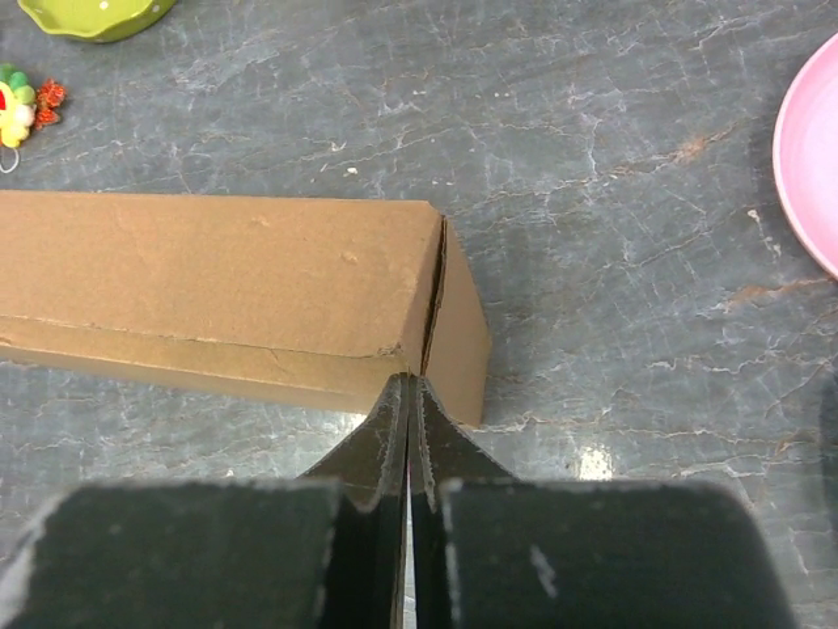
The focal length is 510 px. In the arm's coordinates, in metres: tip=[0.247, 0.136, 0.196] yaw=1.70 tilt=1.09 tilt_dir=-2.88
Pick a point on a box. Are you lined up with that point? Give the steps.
Box: at (283, 300)
Going straight down, the gripper lands at: (477, 406)
Gap right in the image ≈ -0.034 m
Gap up in the image ≈ 0.025 m
Image right, in the arm's axes = (cos(yaw), sin(yaw)) = (cos(1.70), sin(1.70)) = (-0.129, 0.992)
Image up, in the arm's axes = (-sin(yaw), cos(yaw)) = (-0.992, -0.129)
Move = gap right × image right + gap up × image up = -0.034 × (-0.129, 0.992) + 0.025 × (-0.992, -0.129) = (-0.020, -0.037) m
Target = tip + move = (0.247, 0.136) + (-0.020, -0.037) = (0.227, 0.099) m
Distance to move = √((-0.020)² + (-0.037)²) = 0.042 m
Lined up (within 0.02 m)? 0.042 ≥ 0.02, so no
